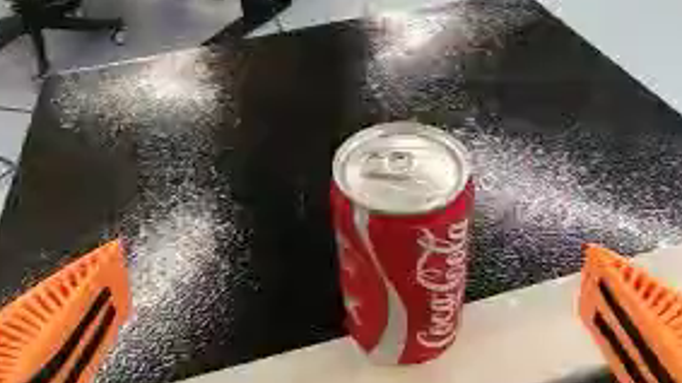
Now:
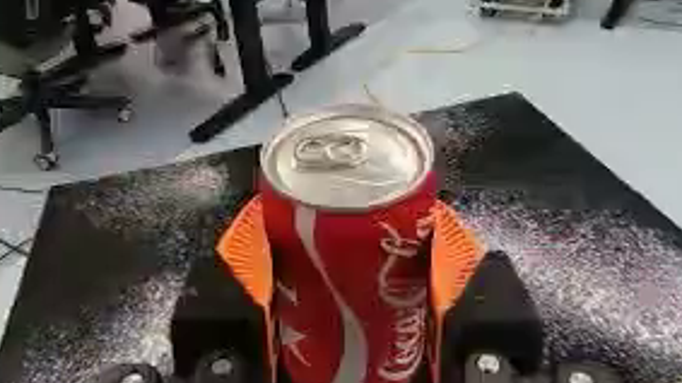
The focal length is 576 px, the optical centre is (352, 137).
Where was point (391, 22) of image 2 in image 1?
out of view
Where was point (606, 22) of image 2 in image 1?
out of view
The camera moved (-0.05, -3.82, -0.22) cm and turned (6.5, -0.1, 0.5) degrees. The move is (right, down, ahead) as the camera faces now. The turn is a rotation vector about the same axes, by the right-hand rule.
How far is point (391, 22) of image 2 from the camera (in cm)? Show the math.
Match in image 1: out of view, so can't triangulate
Depth by eye ≈ 310.5 cm
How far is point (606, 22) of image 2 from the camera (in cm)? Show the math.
Match in image 1: out of view, so can't triangulate
Depth by eye ≈ 284.7 cm
